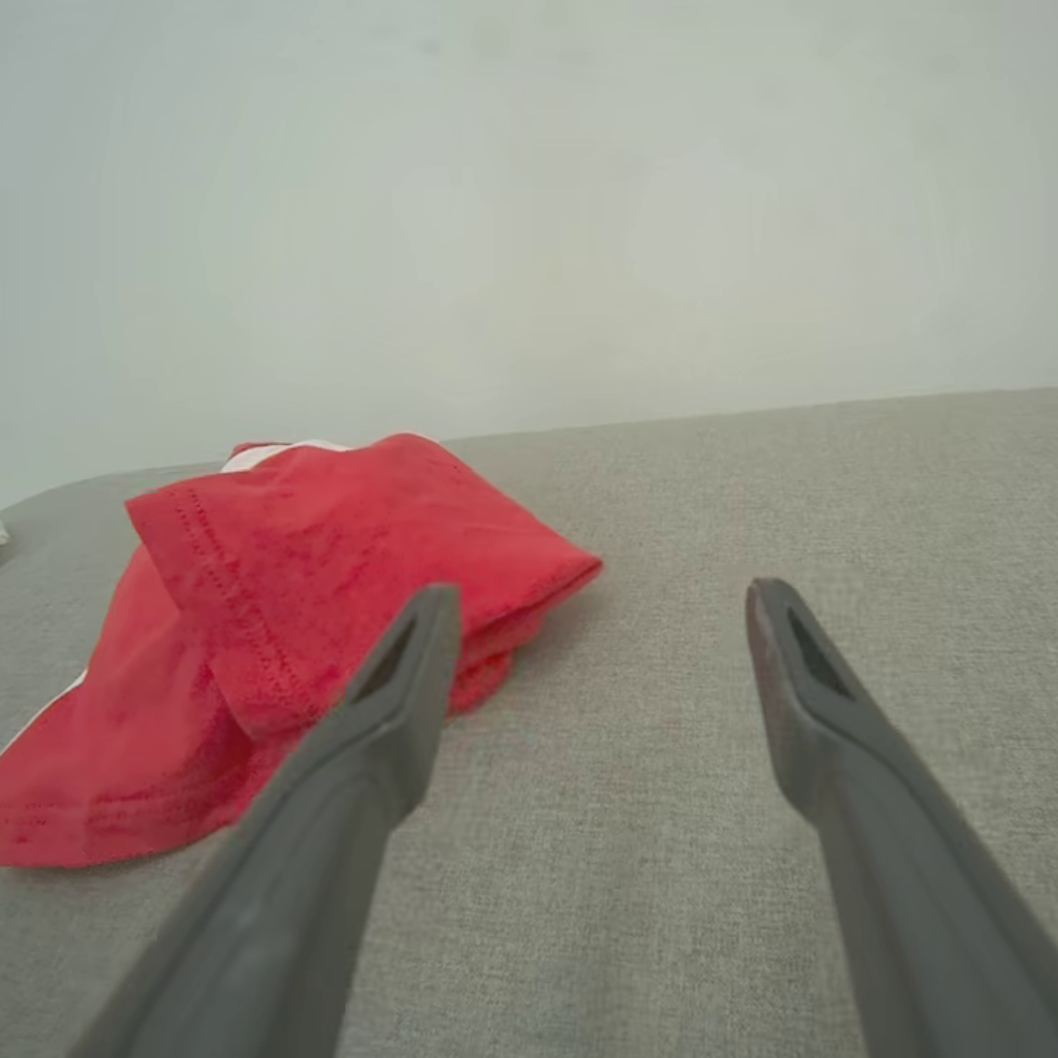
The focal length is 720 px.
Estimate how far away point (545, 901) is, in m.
0.192
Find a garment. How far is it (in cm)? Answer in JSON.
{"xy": [275, 619], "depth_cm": 21.2}
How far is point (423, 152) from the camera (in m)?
0.558
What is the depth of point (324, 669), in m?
0.212
